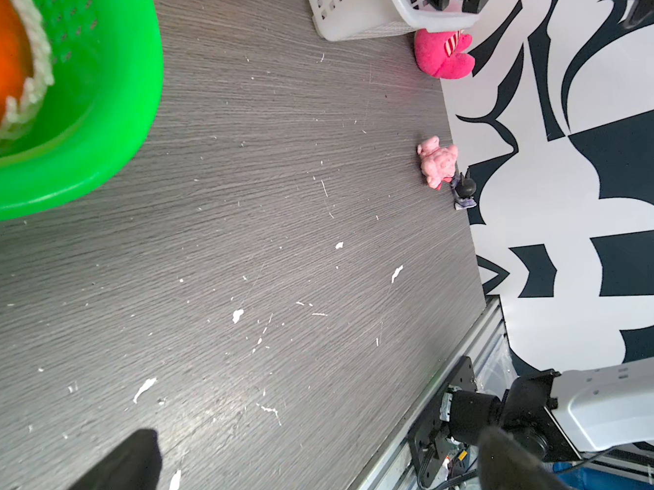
Please work out how wide the small pink toy is. Approximately 5.6 cm
